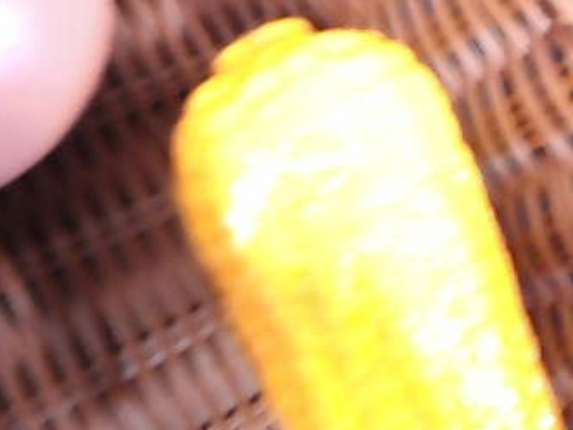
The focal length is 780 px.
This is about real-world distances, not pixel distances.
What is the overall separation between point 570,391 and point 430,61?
0.220 feet

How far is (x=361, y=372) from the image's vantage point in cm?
11.5

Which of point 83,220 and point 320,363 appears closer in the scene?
point 320,363

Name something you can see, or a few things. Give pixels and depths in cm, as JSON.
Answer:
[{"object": "long orange-yellow bumpy corn cob", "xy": [392, 399], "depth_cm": 11.4}]

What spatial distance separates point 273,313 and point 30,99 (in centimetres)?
5.0

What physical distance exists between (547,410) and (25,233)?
0.324 ft

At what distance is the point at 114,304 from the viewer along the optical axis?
0.153m

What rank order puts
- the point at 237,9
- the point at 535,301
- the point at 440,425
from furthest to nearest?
the point at 237,9
the point at 535,301
the point at 440,425

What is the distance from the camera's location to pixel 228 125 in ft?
0.382

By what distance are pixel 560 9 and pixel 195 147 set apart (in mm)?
60

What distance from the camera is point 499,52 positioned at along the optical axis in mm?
130

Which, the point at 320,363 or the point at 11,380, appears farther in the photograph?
the point at 11,380

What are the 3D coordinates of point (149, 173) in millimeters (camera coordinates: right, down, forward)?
(-26, -8, 157)

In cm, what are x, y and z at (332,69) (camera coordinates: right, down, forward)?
(0.7, -2.1, 11.5)

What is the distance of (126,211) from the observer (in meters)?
0.155

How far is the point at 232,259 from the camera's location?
12.1 cm

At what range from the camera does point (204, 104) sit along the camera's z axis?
0.120m

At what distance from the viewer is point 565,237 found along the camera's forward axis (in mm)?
132
